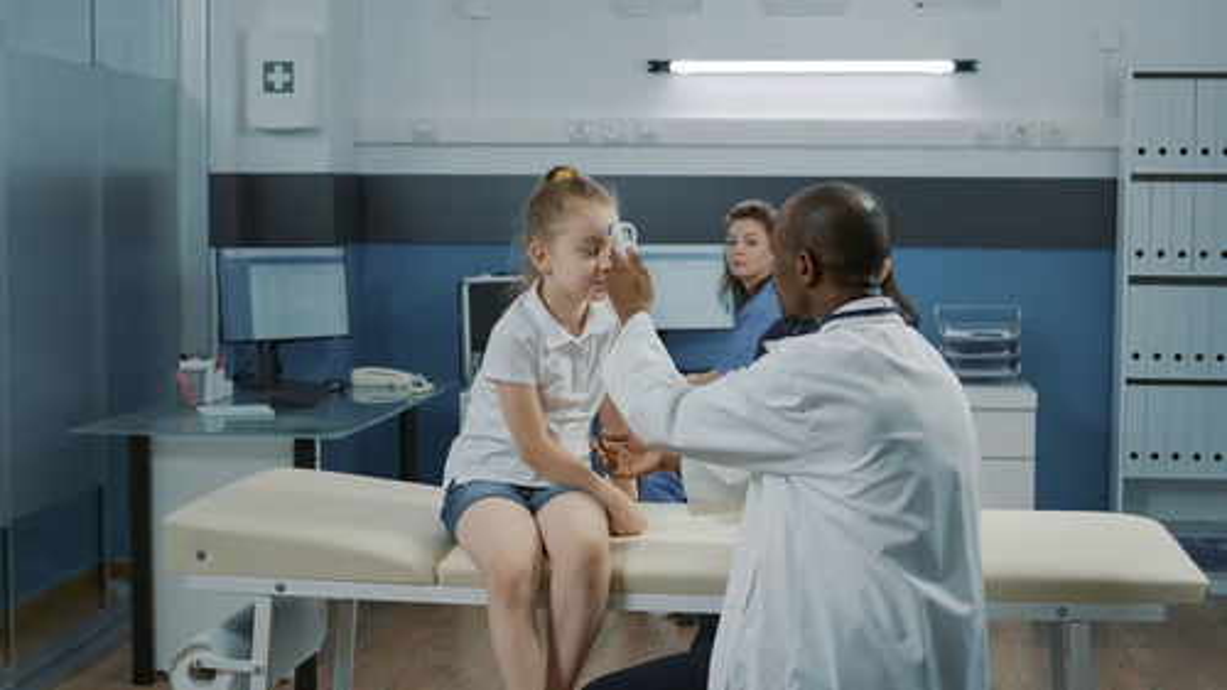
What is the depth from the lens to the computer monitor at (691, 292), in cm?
469.1
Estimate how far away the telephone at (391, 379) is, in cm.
419.5
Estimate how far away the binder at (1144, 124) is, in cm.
443.4
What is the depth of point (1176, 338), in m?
4.484
